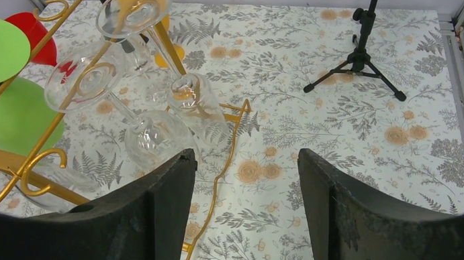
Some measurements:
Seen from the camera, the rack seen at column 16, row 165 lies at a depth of 7.9 inches.
